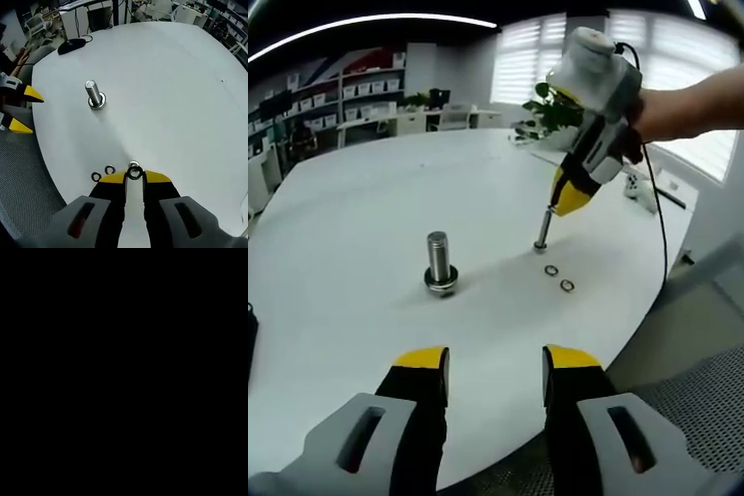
Does the gap between the lens and the stud at <439, 265> exceed 10 centimeters? (Y/N) Y
Which one is less deep in the scene, the spot at <382, 164> or the spot at <575, 194>? Reply in plain English. It's the spot at <575, 194>.
how far away is the spot at <360, 127> from the camera in this shot
Report lengths in centimeters. Reply in plain English. Somewhere near 349 centimeters.
Need depth of the spot at <502, 327> from the camera. Report lengths in centimeters. Reply in plain English. Somewhere near 20 centimeters.
Which is closer to where the photo was taken from, the spot at <396, 257> or the spot at <406, 114>? Reply in plain English. The spot at <396, 257>, I think.
